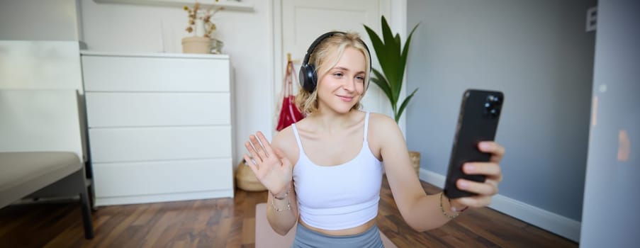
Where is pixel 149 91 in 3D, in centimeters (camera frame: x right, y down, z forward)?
(-123, -24, 204)

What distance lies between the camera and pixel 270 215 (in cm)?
81

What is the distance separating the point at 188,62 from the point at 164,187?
3.16ft

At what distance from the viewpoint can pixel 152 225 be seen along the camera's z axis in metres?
1.74

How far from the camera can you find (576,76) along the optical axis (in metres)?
1.43

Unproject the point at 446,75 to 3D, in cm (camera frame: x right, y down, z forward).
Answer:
(102, -39, 228)

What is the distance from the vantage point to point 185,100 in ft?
6.91

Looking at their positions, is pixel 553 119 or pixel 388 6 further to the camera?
pixel 388 6

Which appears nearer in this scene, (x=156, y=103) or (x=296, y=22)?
(x=156, y=103)

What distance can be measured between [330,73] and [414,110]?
2.21 meters

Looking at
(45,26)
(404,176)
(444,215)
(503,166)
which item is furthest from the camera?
(45,26)

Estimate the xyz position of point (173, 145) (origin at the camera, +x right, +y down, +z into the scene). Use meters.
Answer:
(-1.09, 0.16, 2.12)

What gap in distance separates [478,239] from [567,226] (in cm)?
46

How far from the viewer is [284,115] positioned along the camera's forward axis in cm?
251

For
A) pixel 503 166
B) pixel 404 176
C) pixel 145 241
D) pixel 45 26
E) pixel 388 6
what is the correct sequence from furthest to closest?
pixel 388 6
pixel 45 26
pixel 503 166
pixel 145 241
pixel 404 176

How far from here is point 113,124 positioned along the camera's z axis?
6.61ft

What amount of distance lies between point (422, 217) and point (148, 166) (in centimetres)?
210

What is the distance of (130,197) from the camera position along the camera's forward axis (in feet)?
6.95

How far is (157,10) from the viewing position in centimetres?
248

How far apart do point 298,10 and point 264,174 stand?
2466mm

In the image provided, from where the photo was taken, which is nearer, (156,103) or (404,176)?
(404,176)

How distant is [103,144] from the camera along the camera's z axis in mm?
2010

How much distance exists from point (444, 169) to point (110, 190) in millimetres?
2593
